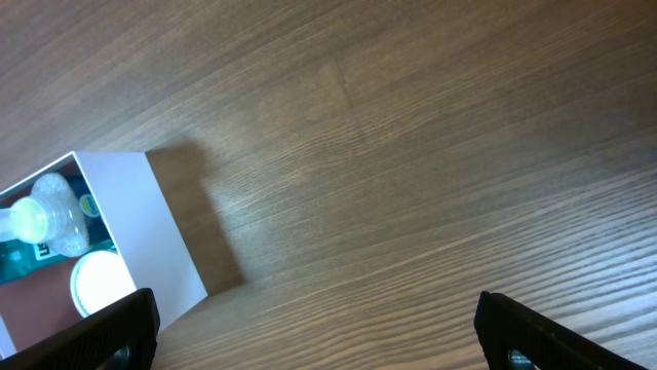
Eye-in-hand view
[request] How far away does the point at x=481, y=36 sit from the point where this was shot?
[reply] Maybe 316mm.
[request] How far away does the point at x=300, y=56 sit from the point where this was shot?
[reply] Maybe 352mm.
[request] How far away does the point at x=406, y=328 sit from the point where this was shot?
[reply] Maybe 352mm.
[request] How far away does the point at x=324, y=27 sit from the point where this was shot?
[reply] Maybe 345mm.
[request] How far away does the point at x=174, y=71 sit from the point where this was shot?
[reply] Maybe 382mm.
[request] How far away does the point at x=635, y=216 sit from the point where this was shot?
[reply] Maybe 302mm.
